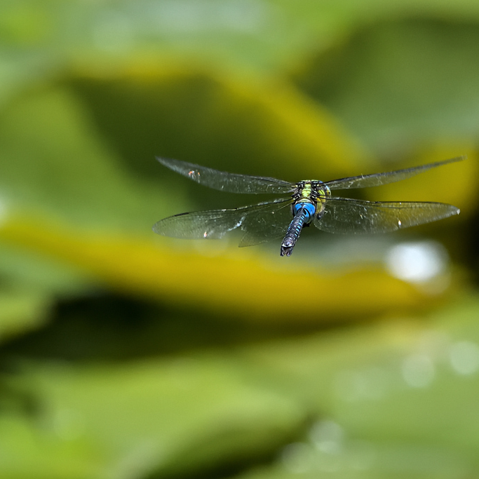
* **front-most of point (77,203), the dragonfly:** dragonfly
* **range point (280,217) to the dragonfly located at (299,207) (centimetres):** 0.9
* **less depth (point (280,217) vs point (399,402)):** point (280,217)
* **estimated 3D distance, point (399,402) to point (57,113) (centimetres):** 19.0
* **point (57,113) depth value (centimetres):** 47.1
